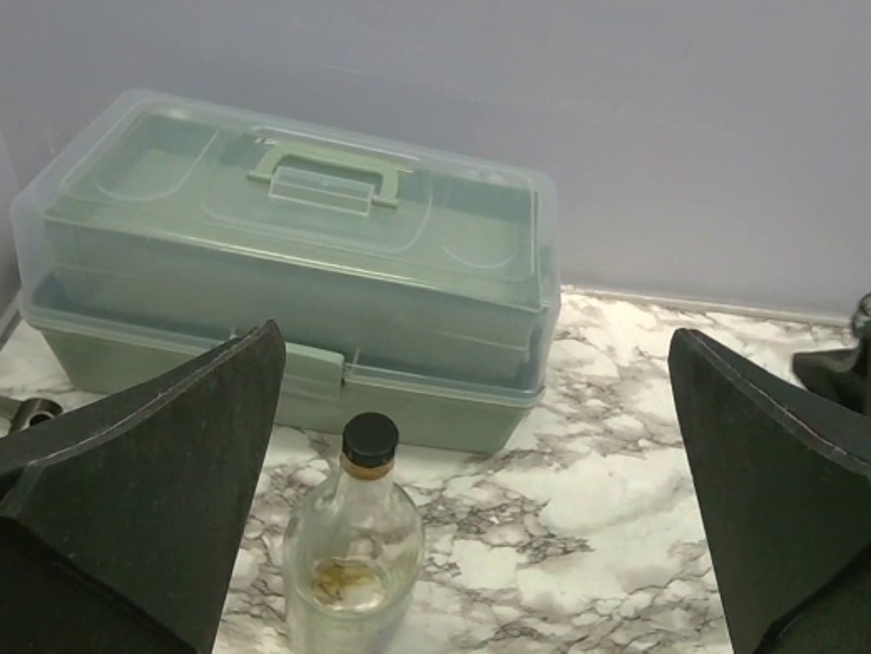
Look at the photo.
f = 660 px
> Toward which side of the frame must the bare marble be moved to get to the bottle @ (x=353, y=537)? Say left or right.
left
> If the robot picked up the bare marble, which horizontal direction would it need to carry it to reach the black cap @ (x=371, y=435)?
left
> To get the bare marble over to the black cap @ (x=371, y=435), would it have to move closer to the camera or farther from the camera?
closer
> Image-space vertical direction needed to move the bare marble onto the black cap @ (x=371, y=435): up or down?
up
